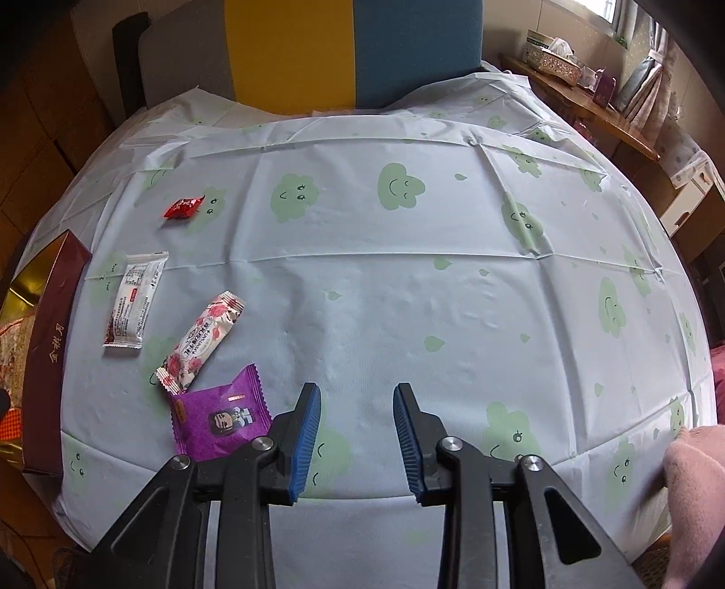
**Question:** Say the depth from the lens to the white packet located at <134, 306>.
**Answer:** approx. 17.7 centimeters

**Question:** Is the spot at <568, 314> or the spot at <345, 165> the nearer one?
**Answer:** the spot at <568, 314>

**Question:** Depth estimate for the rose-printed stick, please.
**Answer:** approx. 16.3 centimeters

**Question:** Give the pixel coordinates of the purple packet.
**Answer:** <222, 419>

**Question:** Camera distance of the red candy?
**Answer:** approx. 22.0 centimeters

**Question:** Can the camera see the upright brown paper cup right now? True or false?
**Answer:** false

